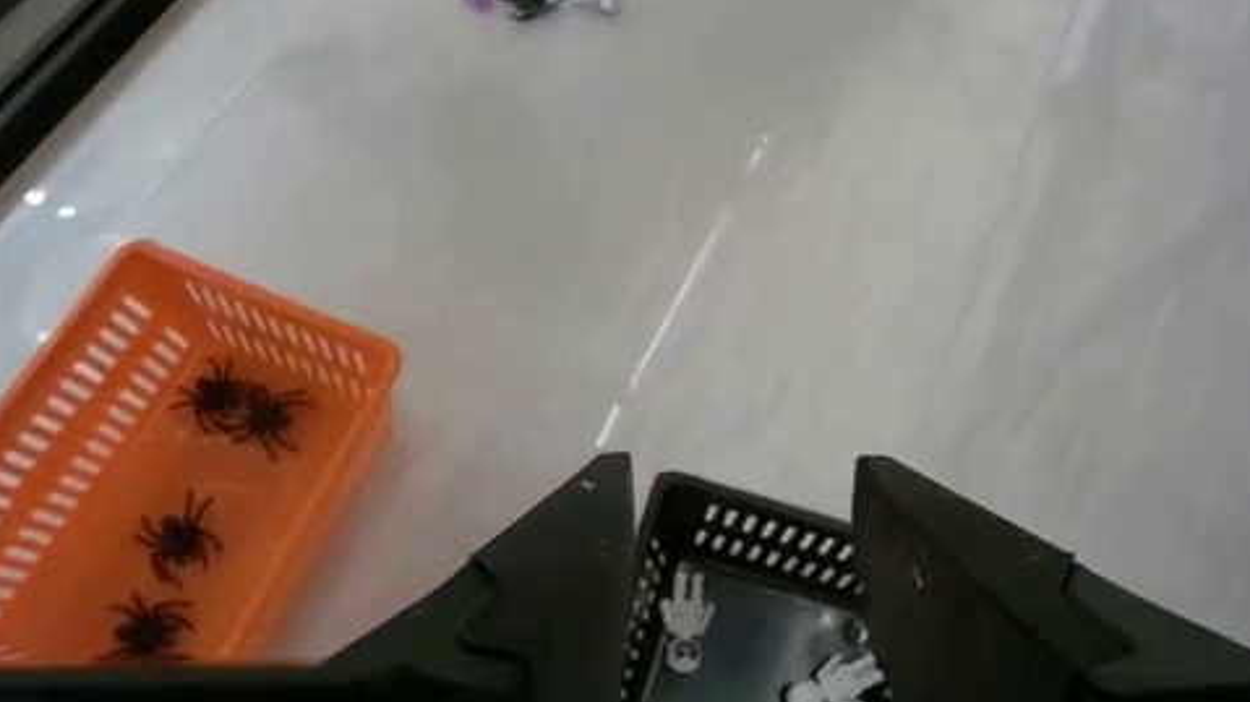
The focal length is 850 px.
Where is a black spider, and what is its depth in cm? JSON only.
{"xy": [150, 627], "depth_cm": 29.7}
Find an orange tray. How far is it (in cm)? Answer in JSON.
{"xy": [3, 570], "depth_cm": 28.8}
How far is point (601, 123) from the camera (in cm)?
40.0
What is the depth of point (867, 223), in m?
0.387
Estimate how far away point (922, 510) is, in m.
0.088
